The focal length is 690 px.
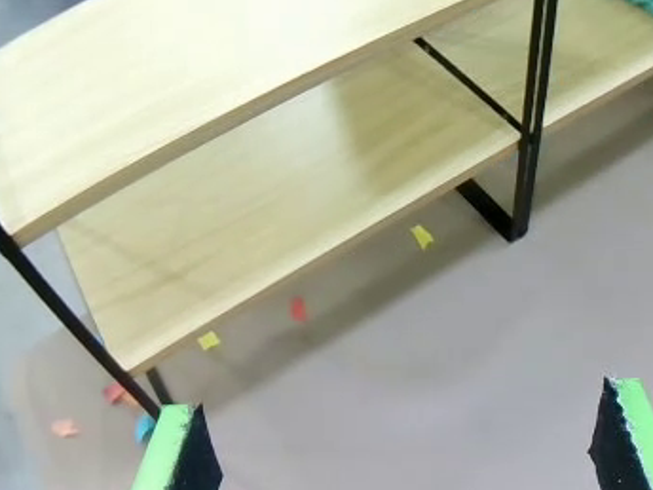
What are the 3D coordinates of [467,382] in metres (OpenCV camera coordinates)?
(0.134, 0.132, 0.642)

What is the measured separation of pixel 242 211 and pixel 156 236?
78mm

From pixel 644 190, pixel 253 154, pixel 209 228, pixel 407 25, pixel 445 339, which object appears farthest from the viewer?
pixel 644 190

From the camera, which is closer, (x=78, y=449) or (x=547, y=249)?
(x=78, y=449)

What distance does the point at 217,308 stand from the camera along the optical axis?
1.768 ft

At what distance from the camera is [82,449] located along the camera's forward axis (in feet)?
2.168

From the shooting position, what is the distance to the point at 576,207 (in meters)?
0.735

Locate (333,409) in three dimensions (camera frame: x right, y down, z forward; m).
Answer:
(0.005, 0.157, 0.647)

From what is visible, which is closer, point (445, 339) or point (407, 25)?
point (407, 25)

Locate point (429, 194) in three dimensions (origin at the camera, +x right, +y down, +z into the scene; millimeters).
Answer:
(87, -42, 576)

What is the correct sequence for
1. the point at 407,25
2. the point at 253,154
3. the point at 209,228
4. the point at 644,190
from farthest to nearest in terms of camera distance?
the point at 644,190 → the point at 253,154 → the point at 209,228 → the point at 407,25

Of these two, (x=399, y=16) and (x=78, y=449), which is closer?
(x=399, y=16)

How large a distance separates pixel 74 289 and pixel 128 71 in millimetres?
1292

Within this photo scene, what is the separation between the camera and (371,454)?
615mm

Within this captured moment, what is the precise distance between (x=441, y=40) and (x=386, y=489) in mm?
446

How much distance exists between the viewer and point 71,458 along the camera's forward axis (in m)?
0.655

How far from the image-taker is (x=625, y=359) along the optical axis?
62.5cm

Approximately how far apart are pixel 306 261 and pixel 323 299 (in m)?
0.172

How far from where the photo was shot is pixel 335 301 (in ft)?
2.346

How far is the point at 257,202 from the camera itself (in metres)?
0.595

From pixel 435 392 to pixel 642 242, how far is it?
0.285 m

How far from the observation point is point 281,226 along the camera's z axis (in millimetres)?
576

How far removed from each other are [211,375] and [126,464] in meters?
0.127
